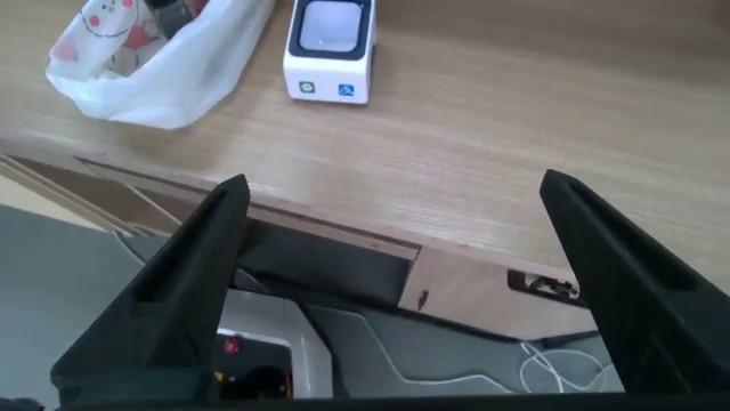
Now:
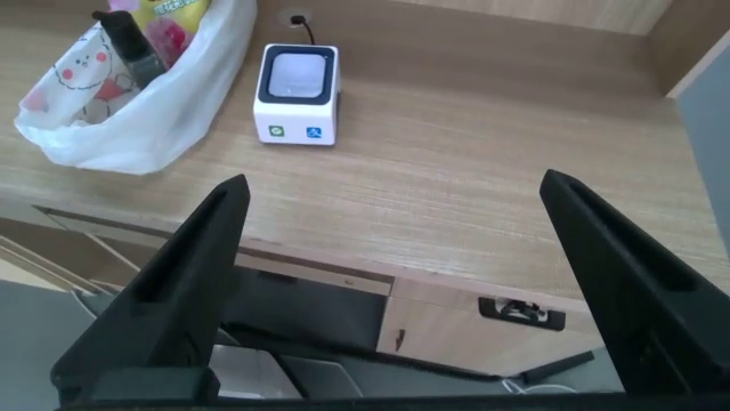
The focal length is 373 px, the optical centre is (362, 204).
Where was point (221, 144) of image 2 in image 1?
[250, 99]
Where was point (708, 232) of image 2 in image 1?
out of view
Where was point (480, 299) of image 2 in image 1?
[510, 272]
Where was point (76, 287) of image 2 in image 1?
[117, 228]
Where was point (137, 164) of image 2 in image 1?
[166, 119]
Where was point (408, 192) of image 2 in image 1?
[443, 158]
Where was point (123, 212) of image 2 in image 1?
[154, 167]
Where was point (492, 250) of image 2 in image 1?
[527, 224]
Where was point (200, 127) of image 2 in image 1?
[228, 80]
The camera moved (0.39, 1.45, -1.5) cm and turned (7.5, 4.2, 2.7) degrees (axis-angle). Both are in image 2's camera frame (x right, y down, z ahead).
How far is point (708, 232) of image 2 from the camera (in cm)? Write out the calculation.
In image 1: out of view, so can't triangulate
Depth by eye: about 43.3 cm
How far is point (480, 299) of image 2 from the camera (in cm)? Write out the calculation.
In image 1: (510, 272)
Lens distortion: small
With the camera's turn undone = (510, 272) rotated by (-7.5, -4.2, -2.7) degrees = (487, 315)
Disparity in y = 315 - 299 = 16 px
Pixels from centre = 315 - 204 = 111 px
Depth = (focal length * move down - pixels from centre * move ahead) / disparity = (373 * 1.45 - 111 * (-1.5)) / 16 = (540.85 - (-166.5)) / 16 = 707.35 / 16 = 44.2 cm
